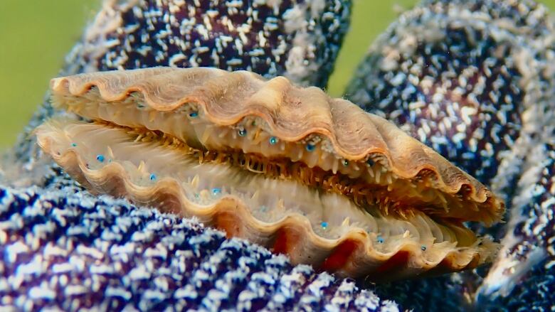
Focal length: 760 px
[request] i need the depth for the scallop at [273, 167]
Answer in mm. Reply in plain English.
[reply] The scallop at [273, 167] lies at roughly 82 mm from the camera.
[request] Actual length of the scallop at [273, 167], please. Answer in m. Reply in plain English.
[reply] Measured along its longest side, the scallop at [273, 167] is about 0.050 m.
